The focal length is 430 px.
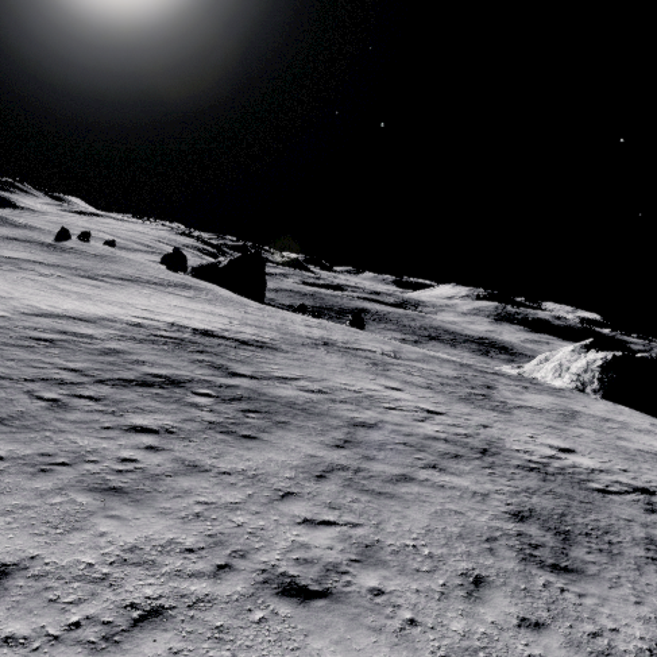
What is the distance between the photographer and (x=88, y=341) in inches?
667

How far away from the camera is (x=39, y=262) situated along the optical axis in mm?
34810

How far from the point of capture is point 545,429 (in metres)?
20.7

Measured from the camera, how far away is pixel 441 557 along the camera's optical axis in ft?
27.9

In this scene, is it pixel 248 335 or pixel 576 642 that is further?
pixel 248 335

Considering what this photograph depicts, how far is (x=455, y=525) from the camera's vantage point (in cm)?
991

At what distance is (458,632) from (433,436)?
31.0ft

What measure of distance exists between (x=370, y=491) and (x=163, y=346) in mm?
12377

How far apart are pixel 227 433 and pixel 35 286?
2008cm

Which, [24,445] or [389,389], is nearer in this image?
[24,445]

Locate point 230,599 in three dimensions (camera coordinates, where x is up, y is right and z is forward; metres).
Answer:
(-3.94, -1.43, 6.19)

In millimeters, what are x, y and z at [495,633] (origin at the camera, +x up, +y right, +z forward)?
(-4876, 2663, 6818)

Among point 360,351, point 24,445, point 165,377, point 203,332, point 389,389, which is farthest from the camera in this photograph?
point 360,351

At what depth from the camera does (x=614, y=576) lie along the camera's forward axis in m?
9.38

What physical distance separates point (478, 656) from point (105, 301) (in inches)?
1011

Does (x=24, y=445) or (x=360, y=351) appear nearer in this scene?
(x=24, y=445)

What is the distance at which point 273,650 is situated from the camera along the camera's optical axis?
554cm

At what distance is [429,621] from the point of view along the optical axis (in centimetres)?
673

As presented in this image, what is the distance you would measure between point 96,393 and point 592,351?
4372cm

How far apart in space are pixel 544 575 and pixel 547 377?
39405mm

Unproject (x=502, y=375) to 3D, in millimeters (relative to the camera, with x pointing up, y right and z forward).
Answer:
(-3795, 13643, 33853)

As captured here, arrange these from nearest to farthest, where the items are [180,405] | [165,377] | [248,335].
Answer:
[180,405] < [165,377] < [248,335]

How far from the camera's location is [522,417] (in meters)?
22.0
